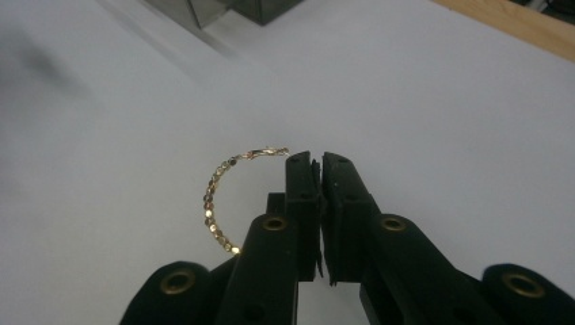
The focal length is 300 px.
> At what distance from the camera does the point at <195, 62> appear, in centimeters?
Around 27.8 centimeters
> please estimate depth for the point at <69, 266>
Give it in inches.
Around 7.2 inches
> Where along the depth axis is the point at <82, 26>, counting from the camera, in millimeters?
Around 310 millimeters
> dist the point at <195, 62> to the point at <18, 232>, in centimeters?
Around 18.7 centimeters
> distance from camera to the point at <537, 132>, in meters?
Around 0.230 meters
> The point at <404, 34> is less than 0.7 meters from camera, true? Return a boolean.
True
